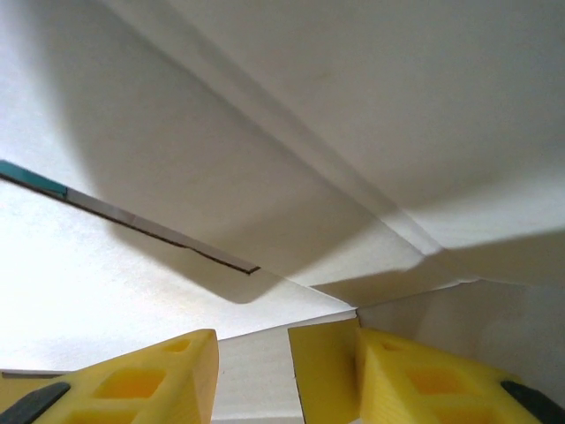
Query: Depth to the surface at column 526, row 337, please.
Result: Somewhere near 7.6 cm.
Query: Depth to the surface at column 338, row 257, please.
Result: Somewhere near 6.7 cm.
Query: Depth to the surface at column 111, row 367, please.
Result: Somewhere near 7.0 cm.
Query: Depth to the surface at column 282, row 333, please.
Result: Somewhere near 11.5 cm.
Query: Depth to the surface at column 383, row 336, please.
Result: Somewhere near 8.4 cm.
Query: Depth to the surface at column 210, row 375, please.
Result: Somewhere near 8.6 cm.
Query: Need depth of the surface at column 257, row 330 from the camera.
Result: That's 12.1 cm.
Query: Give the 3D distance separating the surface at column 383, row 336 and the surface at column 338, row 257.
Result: Just about 3.0 cm.
